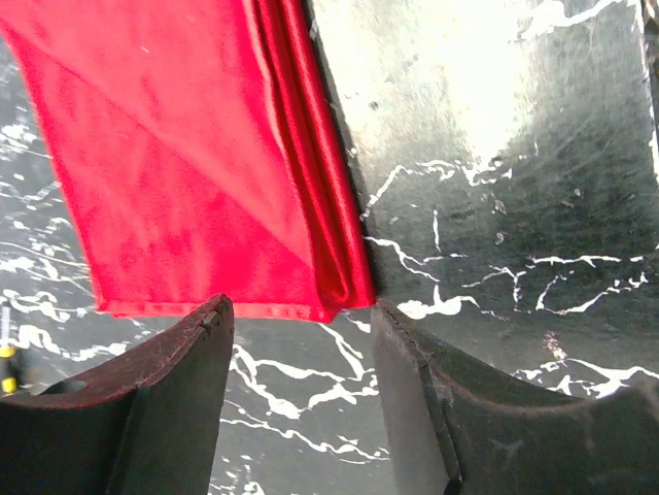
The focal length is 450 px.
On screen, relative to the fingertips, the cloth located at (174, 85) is higher.
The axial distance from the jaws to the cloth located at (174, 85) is 134mm.
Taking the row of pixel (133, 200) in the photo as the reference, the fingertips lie below it.
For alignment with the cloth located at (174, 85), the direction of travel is left.
